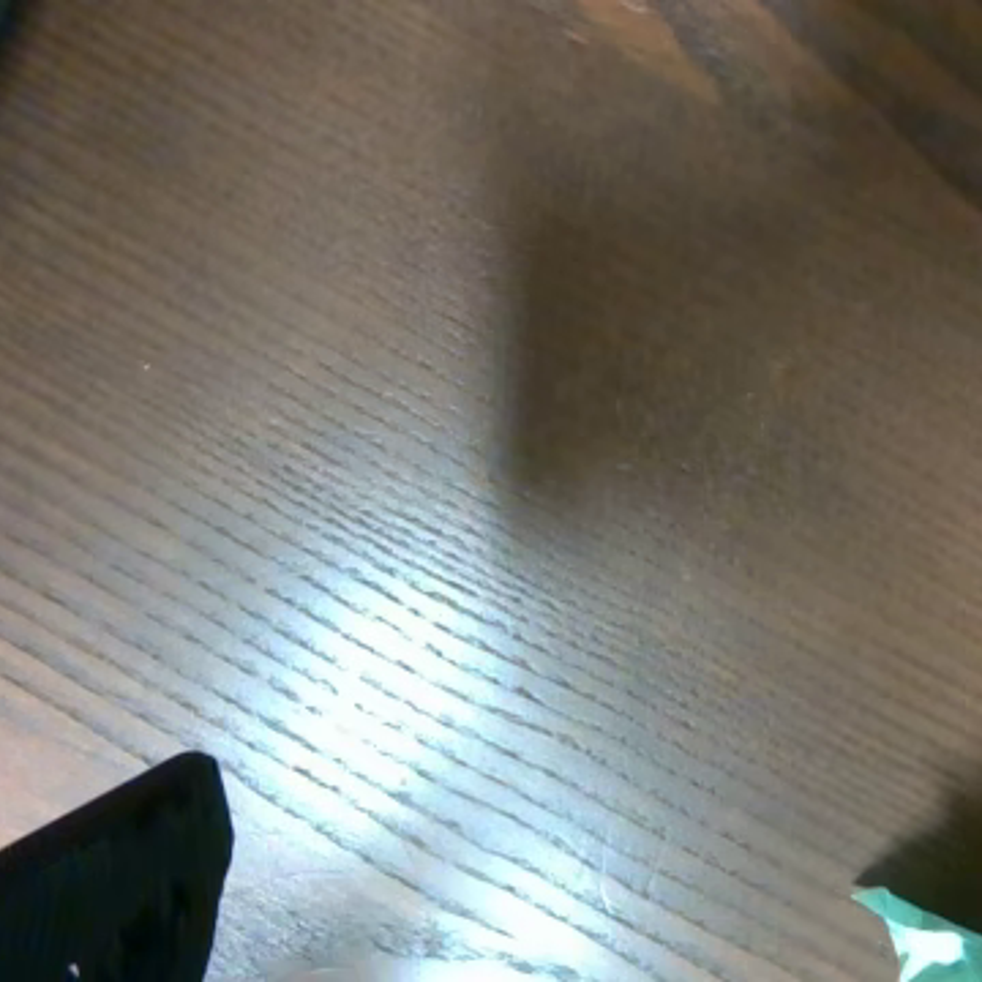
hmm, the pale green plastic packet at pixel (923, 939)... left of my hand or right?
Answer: Right.
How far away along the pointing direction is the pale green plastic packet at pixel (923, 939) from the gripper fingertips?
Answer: 6.3 cm.
